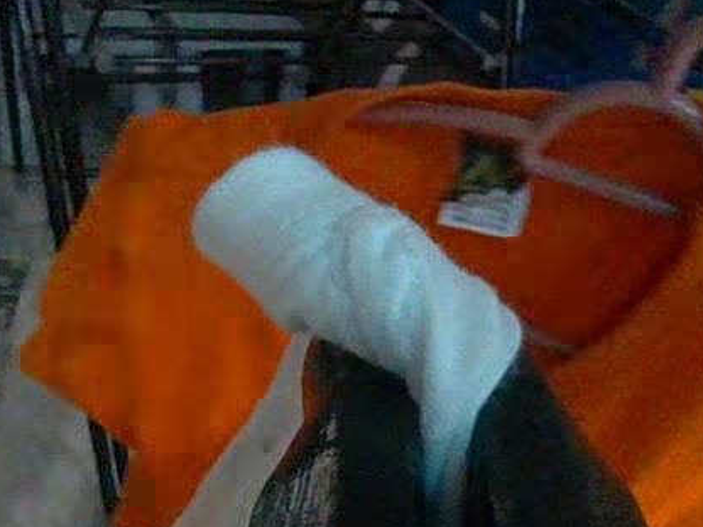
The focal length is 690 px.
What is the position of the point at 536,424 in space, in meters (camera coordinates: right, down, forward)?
(0.017, 0.015, 0.062)

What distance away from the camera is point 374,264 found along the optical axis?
0.073 meters

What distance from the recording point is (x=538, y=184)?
0.802ft

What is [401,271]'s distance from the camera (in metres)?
0.072

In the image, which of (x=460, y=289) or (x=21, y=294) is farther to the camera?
(x=21, y=294)

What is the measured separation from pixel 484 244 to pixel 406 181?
0.037m

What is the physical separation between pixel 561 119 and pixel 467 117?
3.3 cm

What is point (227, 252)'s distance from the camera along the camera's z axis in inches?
3.48

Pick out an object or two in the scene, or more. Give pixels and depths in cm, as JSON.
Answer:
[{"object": "white cloth", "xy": [340, 267], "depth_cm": 7.5}]

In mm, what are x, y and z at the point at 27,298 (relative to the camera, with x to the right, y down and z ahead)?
(-515, 56, 1102)

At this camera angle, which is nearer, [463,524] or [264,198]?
[463,524]

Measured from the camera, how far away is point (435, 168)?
10.04 inches

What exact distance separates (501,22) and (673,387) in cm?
75.6

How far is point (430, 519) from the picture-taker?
64 mm

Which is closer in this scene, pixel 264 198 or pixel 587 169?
pixel 264 198

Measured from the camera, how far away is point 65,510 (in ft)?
2.777

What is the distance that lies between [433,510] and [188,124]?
0.233m

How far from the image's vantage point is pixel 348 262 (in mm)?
74
